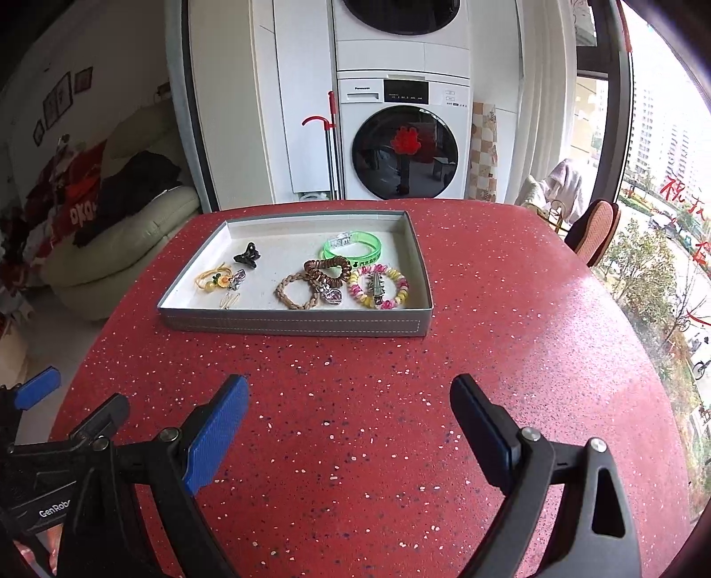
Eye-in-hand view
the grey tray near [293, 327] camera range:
26 cm.
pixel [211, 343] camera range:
26 cm.
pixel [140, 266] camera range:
83 cm.
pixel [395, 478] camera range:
16 cm.
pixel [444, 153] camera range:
108 cm.
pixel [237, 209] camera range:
53 cm.
